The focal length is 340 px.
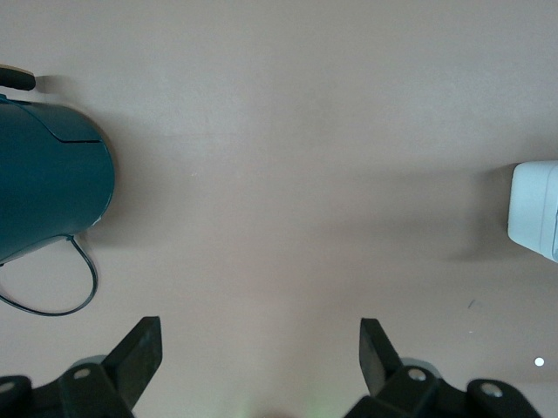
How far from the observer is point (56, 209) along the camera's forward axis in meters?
0.450

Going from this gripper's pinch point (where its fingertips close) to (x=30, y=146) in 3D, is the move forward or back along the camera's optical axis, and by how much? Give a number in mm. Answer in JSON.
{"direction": "forward", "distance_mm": 246}

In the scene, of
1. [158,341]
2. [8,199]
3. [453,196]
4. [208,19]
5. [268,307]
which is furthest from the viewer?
[268,307]

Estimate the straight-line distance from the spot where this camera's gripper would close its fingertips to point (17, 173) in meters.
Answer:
0.378

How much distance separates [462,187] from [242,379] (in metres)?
0.556

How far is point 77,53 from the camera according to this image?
0.555 metres

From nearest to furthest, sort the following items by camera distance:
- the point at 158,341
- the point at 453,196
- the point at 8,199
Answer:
the point at 158,341, the point at 8,199, the point at 453,196

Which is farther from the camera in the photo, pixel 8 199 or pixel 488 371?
pixel 488 371

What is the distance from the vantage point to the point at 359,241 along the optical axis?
0.613 meters

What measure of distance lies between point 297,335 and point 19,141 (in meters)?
0.536

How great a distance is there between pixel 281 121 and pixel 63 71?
0.375 m

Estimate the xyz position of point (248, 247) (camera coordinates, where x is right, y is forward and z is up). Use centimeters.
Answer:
(-6.2, 61.9, -6.4)

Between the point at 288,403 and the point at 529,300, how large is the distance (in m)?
0.510

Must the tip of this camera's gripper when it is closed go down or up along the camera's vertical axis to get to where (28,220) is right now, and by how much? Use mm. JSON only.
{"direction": "up", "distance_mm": 53}

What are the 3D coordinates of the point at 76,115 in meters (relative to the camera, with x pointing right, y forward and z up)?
(-0.338, 0.551, 0.160)

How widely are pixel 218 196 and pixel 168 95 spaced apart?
189 mm

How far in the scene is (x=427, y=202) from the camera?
596 mm

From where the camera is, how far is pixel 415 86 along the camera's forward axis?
55.7 centimetres

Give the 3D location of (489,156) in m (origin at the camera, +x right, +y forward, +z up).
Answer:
(0.358, 0.578, 0.097)

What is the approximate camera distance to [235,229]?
2.010 feet

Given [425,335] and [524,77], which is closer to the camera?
[524,77]

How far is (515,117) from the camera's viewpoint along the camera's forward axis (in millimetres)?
564

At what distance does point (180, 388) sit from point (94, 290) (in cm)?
26.4

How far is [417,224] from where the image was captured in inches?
23.79

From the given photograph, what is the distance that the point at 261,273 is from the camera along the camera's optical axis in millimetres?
629

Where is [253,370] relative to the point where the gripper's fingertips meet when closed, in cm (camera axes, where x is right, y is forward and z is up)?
(-4.7, 50.8, -25.4)
